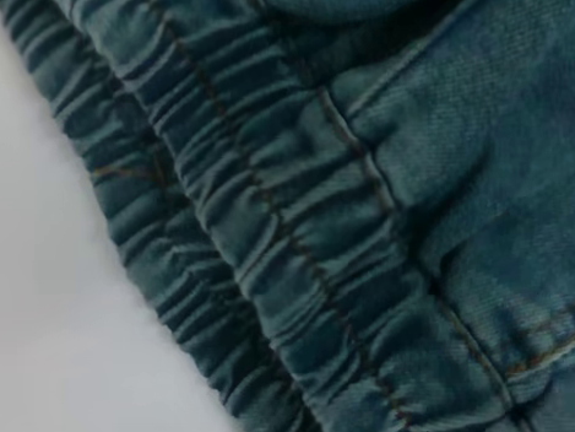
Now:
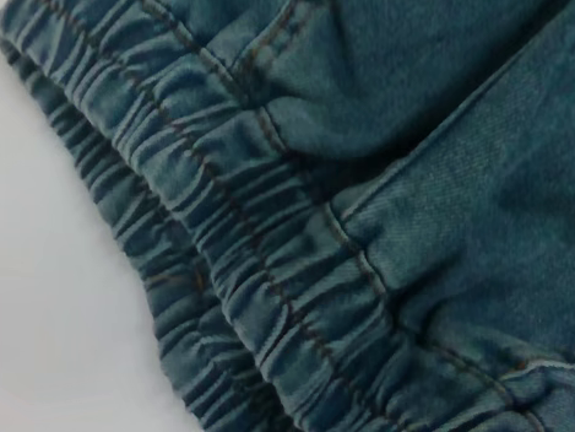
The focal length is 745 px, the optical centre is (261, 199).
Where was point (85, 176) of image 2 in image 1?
[16, 37]
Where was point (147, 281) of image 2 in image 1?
[95, 173]
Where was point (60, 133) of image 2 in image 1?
out of view
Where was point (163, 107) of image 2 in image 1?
out of view
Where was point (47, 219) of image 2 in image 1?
out of view
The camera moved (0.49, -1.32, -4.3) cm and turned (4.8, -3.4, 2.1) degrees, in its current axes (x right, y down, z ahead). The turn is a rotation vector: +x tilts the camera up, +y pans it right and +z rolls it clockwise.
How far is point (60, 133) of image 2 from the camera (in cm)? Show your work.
Match in image 1: out of view, so can't triangulate
Estimated depth ≈ 23.4 cm
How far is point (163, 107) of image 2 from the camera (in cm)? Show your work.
Match in image 1: out of view, so can't triangulate
Estimated depth ≈ 21.9 cm
